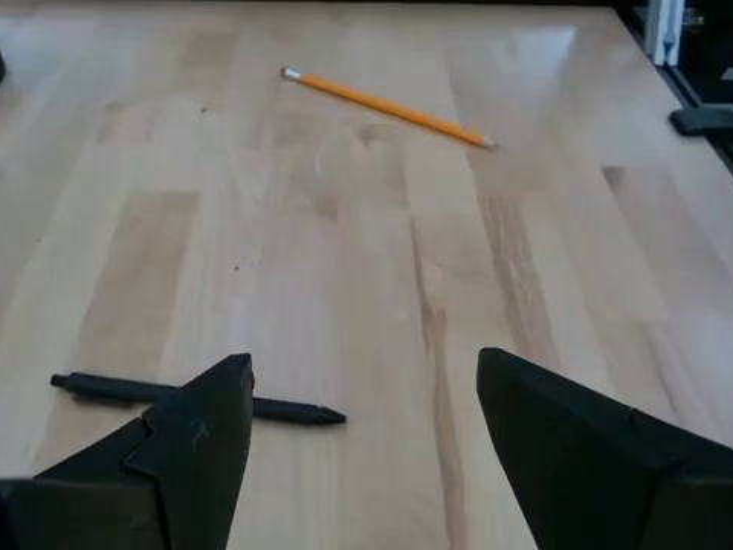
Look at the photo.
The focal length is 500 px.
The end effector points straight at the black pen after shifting 12 centimetres to the left and 8 centimetres down.
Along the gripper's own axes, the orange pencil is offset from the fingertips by 4 centimetres to the right, 5 centimetres up and 32 centimetres forward.
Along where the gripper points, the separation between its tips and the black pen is 11 centimetres.
